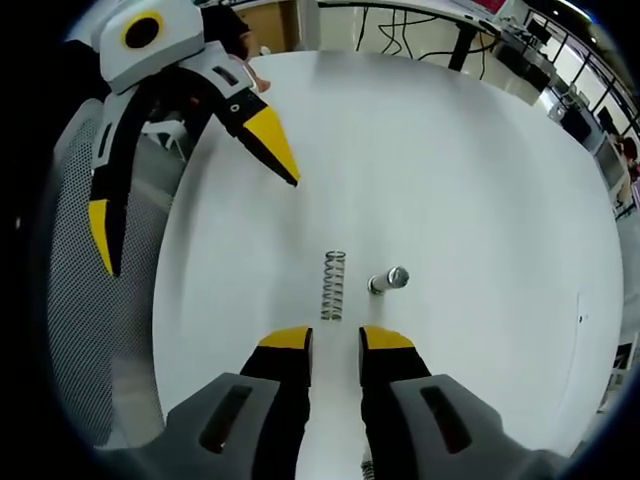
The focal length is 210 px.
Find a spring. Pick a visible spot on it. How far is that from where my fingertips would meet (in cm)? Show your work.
Where the fingertips would meet: pixel (335, 332), depth ≈ 12.5 cm
Spring: pixel (334, 284), depth ≈ 16.2 cm
Ahead = object depth − fingertip depth = 16.2 − 12.5 = 3.7 cm
Right of the fingertips ≈ 0.0 cm
Down from the fingertips ≈ -2.4 cm
Distance = √(ahead² + right² + down²) = √(3.7² + 0.0² + (-2.4)²) = 4.4 cm
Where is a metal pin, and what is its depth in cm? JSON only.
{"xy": [387, 280], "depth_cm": 10.8}
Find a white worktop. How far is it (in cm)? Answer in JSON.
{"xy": [450, 151], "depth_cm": 20.5}
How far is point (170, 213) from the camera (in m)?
0.188
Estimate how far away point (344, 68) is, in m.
0.263
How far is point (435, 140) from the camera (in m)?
0.210
